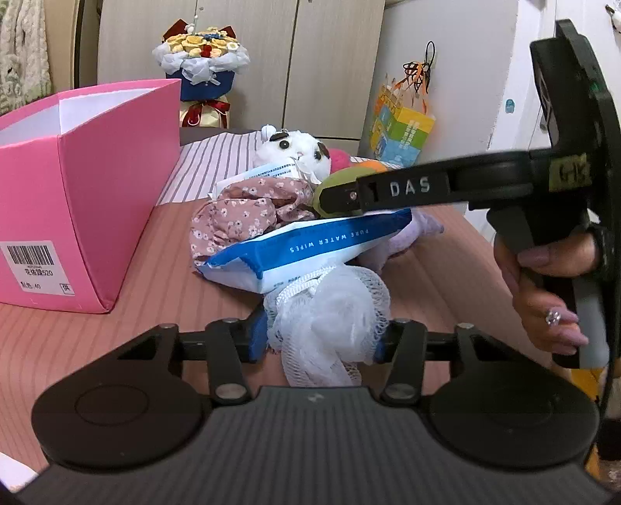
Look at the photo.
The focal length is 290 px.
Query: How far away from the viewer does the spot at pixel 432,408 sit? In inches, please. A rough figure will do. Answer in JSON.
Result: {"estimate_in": 2}
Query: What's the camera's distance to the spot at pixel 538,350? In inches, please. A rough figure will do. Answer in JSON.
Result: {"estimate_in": 7}
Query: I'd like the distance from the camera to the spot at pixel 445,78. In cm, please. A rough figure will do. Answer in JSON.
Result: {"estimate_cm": 66}
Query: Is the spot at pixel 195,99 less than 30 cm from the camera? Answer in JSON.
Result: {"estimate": false}
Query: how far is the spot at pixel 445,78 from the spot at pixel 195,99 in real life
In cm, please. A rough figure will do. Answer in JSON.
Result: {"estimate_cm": 69}
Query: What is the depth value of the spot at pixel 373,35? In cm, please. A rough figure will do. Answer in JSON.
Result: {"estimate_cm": 91}
